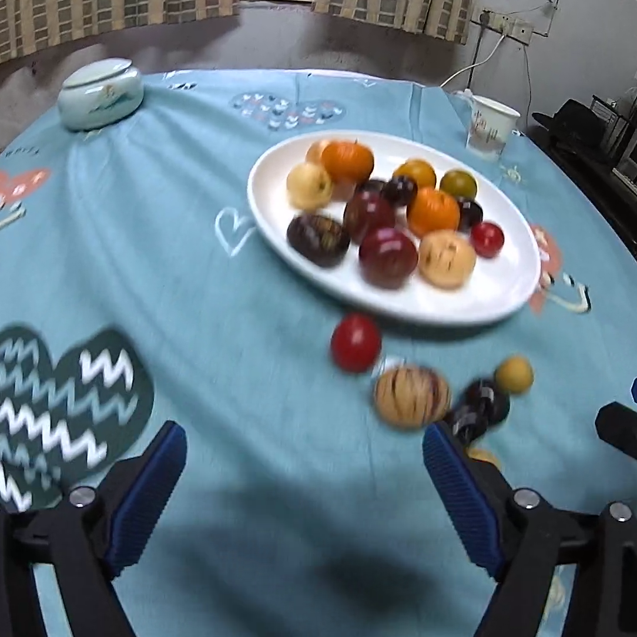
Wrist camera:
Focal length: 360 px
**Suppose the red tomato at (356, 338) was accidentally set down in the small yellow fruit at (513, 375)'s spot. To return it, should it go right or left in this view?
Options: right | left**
left

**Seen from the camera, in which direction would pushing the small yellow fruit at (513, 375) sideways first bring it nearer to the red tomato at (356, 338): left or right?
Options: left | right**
left

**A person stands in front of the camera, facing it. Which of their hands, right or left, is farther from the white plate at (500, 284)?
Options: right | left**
right

